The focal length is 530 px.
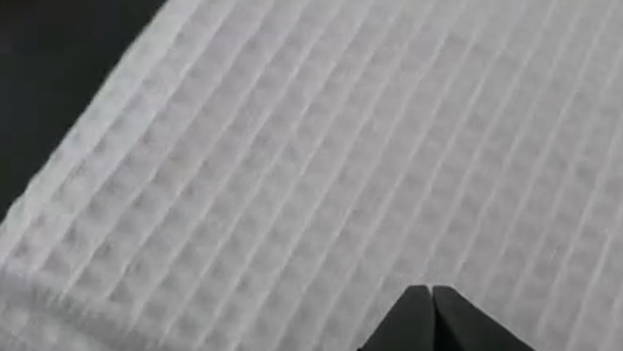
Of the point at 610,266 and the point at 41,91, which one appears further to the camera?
the point at 41,91

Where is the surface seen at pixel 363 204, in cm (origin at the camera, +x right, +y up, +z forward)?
(1.4, -0.8, 14.1)

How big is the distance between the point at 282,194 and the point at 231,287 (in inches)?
1.09

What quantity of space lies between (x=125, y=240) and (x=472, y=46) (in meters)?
0.111

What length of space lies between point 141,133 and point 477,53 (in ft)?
0.325

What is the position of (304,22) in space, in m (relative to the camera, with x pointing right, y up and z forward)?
(-0.002, 0.046, 0.165)

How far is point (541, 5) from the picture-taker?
15.8 centimetres

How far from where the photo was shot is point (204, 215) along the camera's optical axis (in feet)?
0.478

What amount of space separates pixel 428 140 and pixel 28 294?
0.110 metres

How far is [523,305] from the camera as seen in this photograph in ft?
0.408

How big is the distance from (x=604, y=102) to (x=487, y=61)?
0.116 ft

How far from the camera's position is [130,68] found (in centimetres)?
16.7

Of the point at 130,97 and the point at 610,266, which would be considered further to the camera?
the point at 130,97

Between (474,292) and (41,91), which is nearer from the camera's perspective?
(474,292)

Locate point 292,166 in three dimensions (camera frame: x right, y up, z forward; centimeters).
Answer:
(-0.5, 0.2, 14.8)

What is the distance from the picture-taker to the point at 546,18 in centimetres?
15.6

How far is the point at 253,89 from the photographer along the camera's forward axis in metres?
0.158

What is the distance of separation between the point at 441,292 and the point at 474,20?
0.311 ft

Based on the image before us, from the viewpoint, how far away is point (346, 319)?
130 mm

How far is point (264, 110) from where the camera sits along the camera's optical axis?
0.509ft

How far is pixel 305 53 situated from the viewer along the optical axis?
0.528ft
